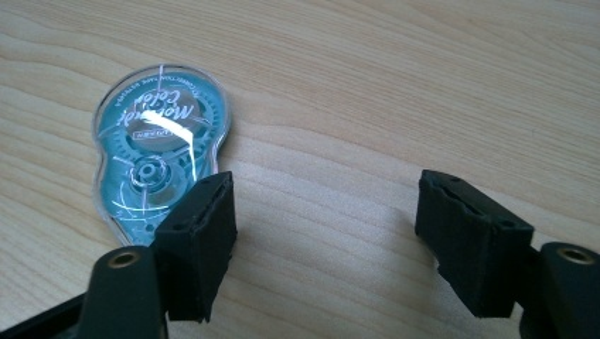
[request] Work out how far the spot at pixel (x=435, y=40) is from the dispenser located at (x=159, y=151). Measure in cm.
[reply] 15
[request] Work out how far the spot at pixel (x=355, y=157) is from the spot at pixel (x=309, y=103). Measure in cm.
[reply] 3
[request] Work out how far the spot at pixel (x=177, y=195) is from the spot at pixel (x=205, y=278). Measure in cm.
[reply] 5
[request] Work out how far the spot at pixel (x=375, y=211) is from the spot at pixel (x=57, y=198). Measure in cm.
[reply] 12
